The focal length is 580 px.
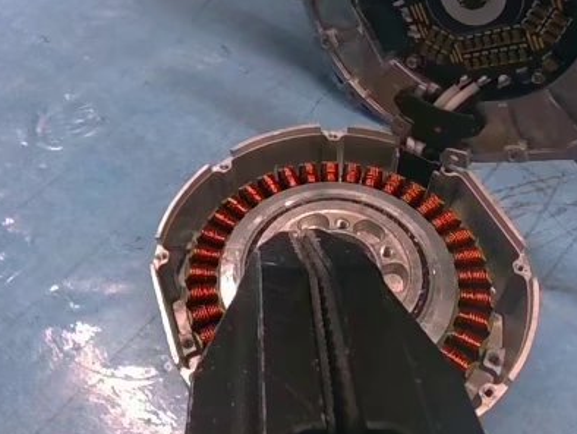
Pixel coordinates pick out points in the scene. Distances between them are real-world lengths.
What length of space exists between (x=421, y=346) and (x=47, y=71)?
21.9 cm

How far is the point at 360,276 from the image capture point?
8.0 cm

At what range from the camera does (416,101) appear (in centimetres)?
15.9

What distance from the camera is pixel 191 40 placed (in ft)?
0.830

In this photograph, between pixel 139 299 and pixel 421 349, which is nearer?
pixel 421 349

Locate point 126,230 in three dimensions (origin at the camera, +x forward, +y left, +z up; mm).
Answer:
(193, 55, -5)

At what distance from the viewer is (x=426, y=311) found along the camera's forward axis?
147mm

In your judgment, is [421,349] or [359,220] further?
[359,220]

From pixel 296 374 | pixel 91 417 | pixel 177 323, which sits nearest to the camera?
pixel 296 374

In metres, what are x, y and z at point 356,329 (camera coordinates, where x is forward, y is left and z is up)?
(0.071, -0.008, -0.013)

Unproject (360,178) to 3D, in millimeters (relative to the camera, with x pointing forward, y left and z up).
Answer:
(171, -21, 11)

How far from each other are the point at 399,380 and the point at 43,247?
15.4 centimetres

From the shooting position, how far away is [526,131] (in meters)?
0.147

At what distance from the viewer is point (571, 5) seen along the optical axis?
12.0cm

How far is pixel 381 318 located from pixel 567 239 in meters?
0.146

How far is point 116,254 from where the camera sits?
187 mm

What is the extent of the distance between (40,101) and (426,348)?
0.672 ft

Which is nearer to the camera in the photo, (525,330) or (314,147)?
(525,330)

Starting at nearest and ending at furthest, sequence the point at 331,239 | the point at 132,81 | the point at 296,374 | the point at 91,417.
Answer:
the point at 296,374 → the point at 331,239 → the point at 91,417 → the point at 132,81

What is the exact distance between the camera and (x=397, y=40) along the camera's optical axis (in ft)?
0.505

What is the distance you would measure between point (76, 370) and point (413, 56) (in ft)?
0.420

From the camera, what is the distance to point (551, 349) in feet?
0.567

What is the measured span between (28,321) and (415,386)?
0.142 meters
